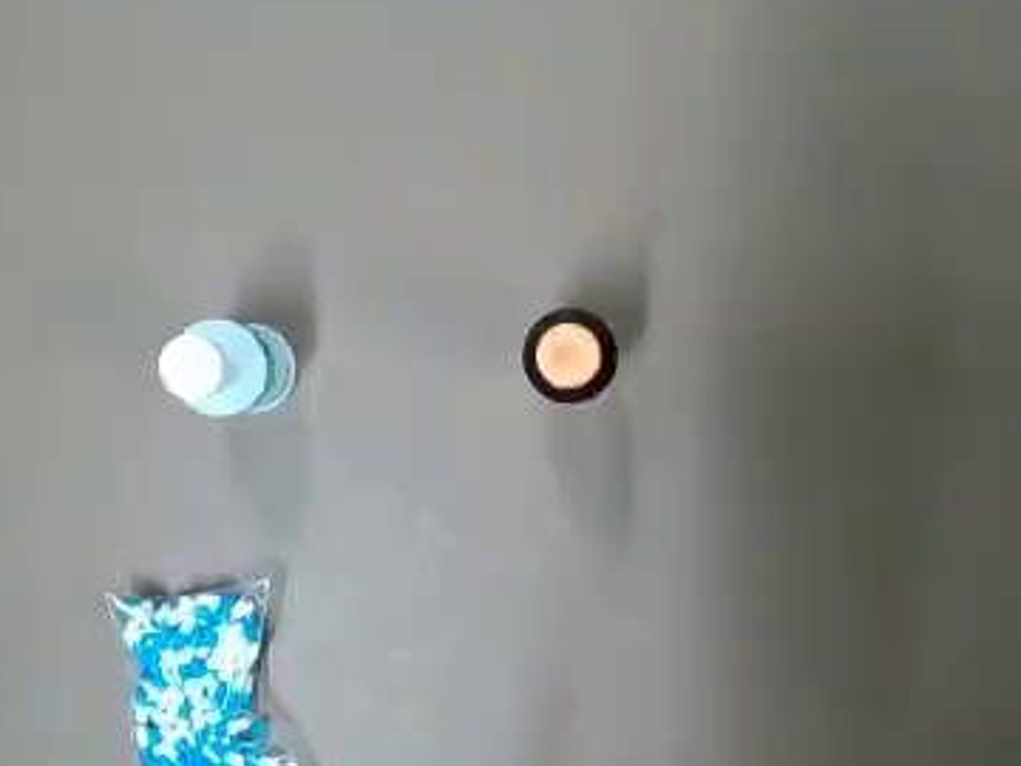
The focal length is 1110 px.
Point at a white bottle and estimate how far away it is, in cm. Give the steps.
Pixel: (225, 364)
Opposite edges: (228, 322), (228, 415)
Size in the image = 415 − 322 = 93 px
Real size ≈ 4.4 cm
Depth = focal length × real size ÷ size in the image = 1110 × 4.4 ÷ 93 = 52.5 cm
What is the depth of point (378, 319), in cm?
58.9
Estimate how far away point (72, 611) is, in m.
0.61
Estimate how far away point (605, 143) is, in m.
0.58
